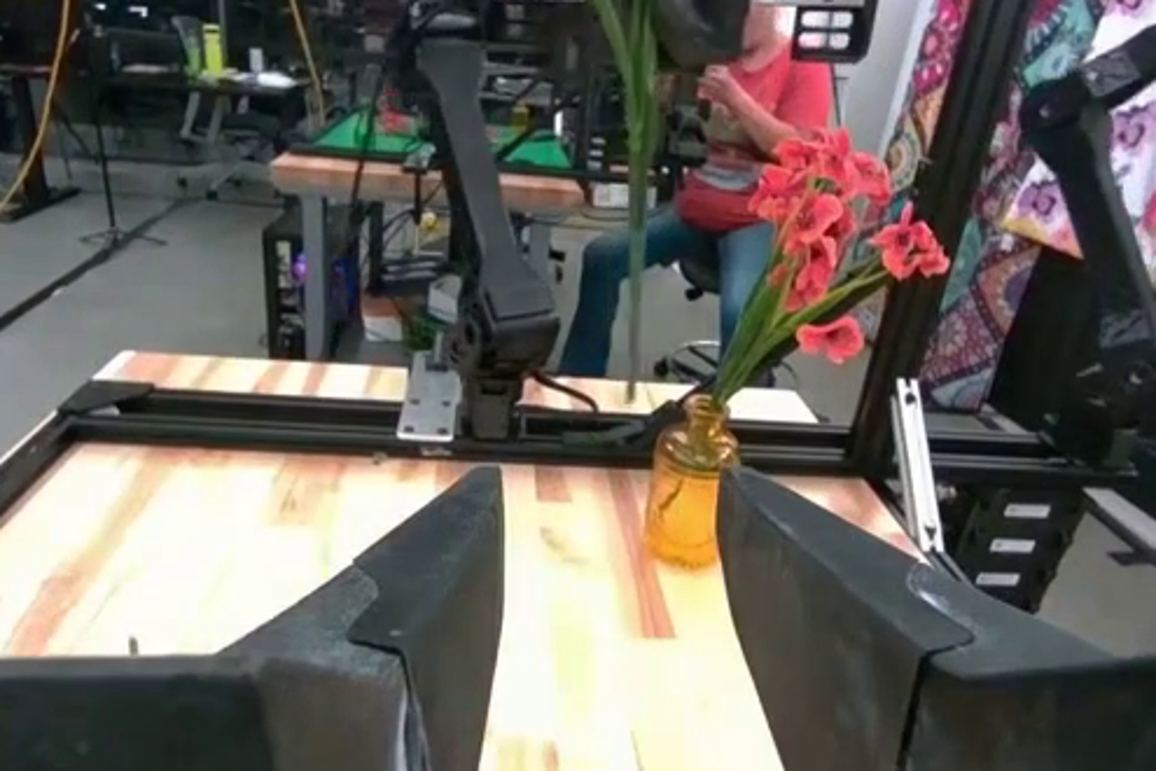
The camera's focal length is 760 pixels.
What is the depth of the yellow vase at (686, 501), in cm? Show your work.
Physical size ≈ 13.3 cm
Opposite edges: (674, 561), (708, 394)
Size in pixels = √((708 − 674)² + (561 − 394)²) = 170 px
Distance from the camera = focal length × physical size / size in pixels = 760 × 13.3 / 170 = 59.5 cm
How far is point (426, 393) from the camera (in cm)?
73.6
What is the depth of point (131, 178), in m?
4.491
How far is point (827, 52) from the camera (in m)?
0.339
